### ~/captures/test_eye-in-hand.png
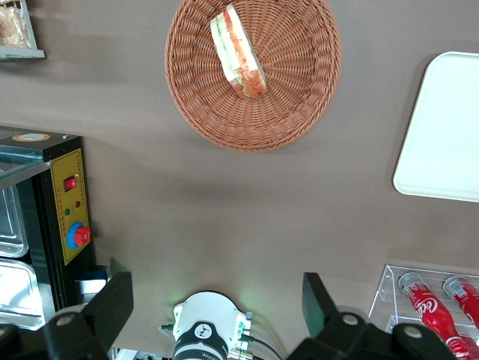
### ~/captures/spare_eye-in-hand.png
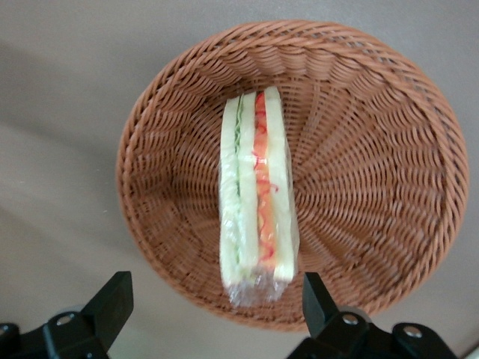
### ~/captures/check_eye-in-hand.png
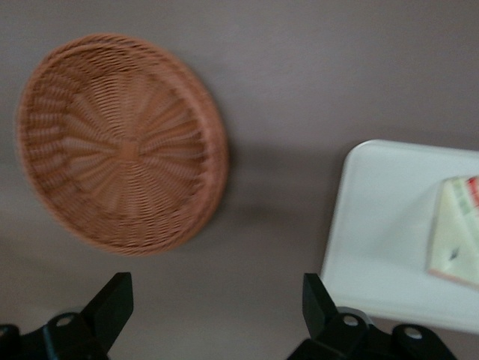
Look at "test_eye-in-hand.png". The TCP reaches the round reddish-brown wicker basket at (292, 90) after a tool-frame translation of 10.7 centimeters right, 16.0 centimeters up and 40.0 centimeters forward.
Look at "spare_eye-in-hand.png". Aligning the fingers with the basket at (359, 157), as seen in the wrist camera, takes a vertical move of 5.8 centimeters up.
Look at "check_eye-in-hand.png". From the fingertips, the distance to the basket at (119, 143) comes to 33.0 centimeters.
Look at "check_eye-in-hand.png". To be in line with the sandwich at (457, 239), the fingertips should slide 31.3 centimeters right.
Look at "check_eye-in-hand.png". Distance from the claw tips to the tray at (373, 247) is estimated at 33.9 centimeters.
